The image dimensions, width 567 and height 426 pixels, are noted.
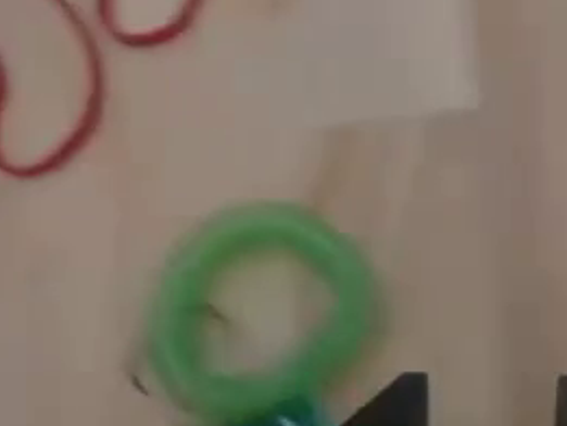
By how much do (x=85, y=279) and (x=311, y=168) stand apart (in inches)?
2.41

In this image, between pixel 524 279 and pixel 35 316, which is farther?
pixel 35 316

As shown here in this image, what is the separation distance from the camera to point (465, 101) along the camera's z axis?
0.548 ft

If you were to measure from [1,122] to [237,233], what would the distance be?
2.99 inches

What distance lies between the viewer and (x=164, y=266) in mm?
178

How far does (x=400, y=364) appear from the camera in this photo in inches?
6.01

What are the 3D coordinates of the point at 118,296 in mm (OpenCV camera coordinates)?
(-38, 20, 179)

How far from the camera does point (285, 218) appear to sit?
0.168 m

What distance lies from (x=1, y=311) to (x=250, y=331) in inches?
2.53

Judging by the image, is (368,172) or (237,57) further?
(237,57)

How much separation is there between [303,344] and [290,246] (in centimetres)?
2.3

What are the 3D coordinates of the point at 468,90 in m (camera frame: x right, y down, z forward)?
(0.044, -0.030, 0.168)

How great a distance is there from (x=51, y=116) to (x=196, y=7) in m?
0.047

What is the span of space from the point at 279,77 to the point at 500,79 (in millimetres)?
55

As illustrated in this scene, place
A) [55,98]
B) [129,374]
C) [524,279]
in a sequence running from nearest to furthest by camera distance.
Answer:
1. [524,279]
2. [129,374]
3. [55,98]

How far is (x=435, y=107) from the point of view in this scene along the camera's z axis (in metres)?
0.169

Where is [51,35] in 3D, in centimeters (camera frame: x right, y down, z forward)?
(-6.0, -4.6, 21.0)

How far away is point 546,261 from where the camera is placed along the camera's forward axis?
14.9 cm

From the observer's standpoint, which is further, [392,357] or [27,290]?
[27,290]

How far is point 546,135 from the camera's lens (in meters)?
0.158

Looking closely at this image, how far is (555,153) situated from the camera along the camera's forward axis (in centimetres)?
15.6

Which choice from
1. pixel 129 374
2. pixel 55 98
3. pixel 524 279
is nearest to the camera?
pixel 524 279

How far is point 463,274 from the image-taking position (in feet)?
0.506
